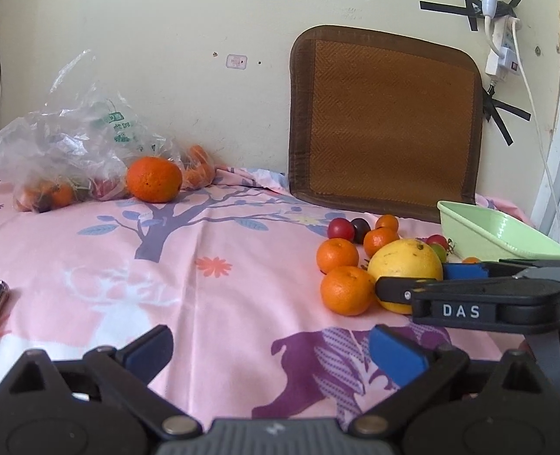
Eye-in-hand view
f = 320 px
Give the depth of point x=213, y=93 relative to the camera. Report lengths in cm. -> 52.0 cm.
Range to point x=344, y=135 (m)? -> 0.546 m.
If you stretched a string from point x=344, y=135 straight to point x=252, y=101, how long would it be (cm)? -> 17.0 cm.
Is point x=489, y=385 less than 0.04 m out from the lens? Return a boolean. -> False
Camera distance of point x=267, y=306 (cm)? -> 23.1 cm.
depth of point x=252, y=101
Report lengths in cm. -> 53.0 cm.
